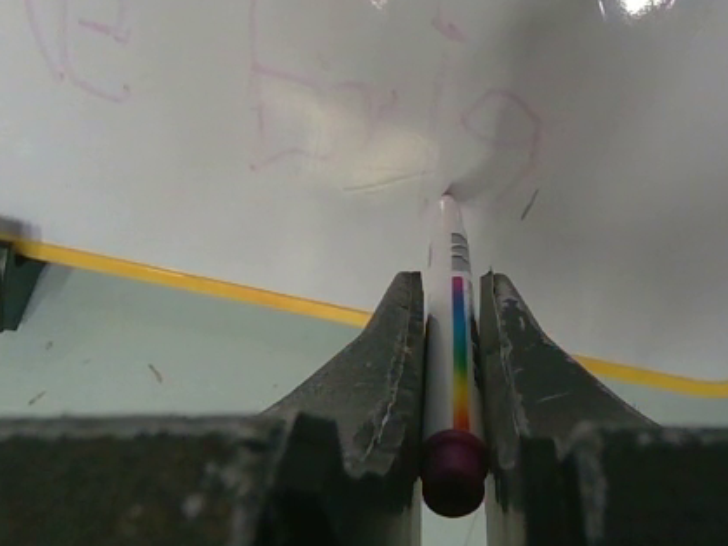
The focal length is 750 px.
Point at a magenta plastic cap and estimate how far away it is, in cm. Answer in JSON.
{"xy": [456, 456], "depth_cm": 9.0}
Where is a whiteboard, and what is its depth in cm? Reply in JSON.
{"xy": [158, 19], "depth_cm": 20.8}
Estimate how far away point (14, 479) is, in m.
0.034
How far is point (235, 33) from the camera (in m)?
0.210
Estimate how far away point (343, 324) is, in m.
0.271
